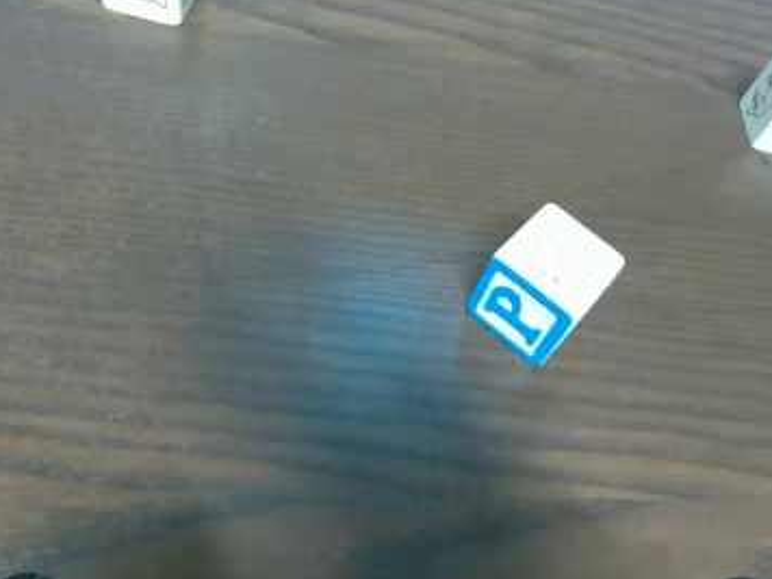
1. What's the grasp width for the cube @ (554, 267)? Measure in centimeters. Digits only.
2.9
2. Roughly how long would you say the cube @ (554, 267) is? Measure in centimeters. Digits only.
4.2
